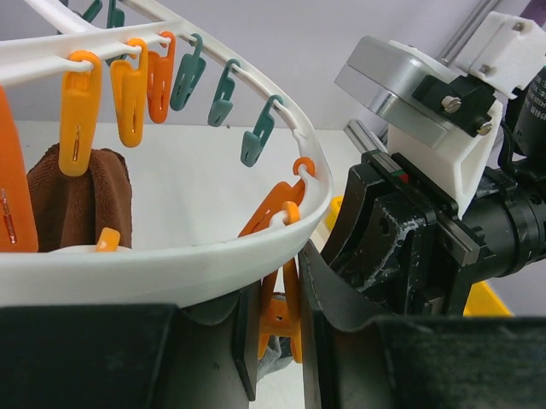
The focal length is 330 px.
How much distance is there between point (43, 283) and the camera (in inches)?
2.65

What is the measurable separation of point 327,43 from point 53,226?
676 millimetres

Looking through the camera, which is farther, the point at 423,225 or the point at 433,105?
the point at 423,225

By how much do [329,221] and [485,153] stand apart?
1.827ft

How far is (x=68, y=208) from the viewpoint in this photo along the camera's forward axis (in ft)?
0.581

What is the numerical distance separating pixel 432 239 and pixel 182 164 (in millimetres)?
577

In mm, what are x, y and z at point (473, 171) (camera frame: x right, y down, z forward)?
(81, -14, 136)

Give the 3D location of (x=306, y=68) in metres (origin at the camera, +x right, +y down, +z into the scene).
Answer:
(0.066, -0.306, 0.743)

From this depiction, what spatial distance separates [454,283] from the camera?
14.9cm

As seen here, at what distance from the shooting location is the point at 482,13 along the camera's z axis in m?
0.792

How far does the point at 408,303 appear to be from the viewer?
167 mm

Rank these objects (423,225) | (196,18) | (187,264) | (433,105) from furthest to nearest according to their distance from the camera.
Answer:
(196,18)
(423,225)
(433,105)
(187,264)

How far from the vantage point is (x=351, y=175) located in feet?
0.566

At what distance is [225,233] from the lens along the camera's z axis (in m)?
0.590

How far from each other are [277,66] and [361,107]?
1.077 feet

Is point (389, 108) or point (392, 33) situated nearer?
point (389, 108)

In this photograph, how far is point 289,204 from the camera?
0.403ft

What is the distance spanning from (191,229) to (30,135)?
32.2 centimetres

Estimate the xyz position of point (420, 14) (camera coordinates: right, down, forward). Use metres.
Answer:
(0.323, -0.433, 0.746)

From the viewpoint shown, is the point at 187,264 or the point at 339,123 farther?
the point at 339,123

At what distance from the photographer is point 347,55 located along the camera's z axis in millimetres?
759

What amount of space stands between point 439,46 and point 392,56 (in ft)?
2.960

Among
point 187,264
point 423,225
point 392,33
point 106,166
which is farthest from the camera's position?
point 392,33
